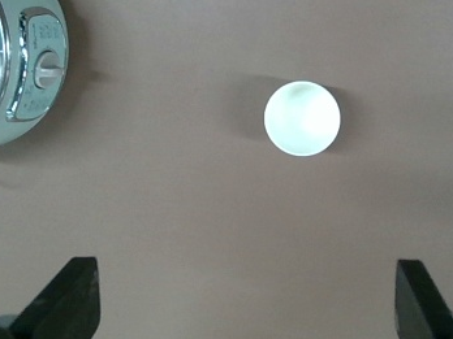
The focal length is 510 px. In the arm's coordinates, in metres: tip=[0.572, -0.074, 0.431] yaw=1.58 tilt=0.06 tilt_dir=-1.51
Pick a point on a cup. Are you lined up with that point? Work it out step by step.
Cup: at (302, 117)
Spot straight below the gripper: (291, 124)
Offset right in the image ≈ 0.011 m
Offset up in the image ≈ 0.006 m
Image right, in the arm's axes = (cos(yaw), sin(yaw)) = (cos(1.58), sin(1.58)) = (-0.009, 1.000)
Image up, in the arm's axes = (-sin(yaw), cos(yaw)) = (-1.000, -0.009)
Move = offset right · image right + offset up · image up = 0.011 · (-0.009, 1.000) + 0.006 · (-1.000, -0.009) = (-0.006, 0.011) m
Target = tip + move = (0.572, -0.074) + (-0.006, 0.011) = (0.566, -0.063) m
Distance to move = √((-0.006)² + 0.011²) = 0.013 m
Lined up (within 0.02 m)? 0.013 < 0.02, so yes
